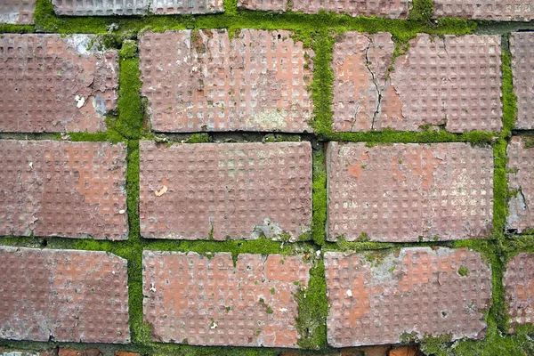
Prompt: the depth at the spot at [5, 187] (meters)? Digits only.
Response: 0.620

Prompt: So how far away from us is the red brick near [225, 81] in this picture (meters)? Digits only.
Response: 0.601

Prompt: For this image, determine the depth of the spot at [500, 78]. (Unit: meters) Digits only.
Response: 0.616

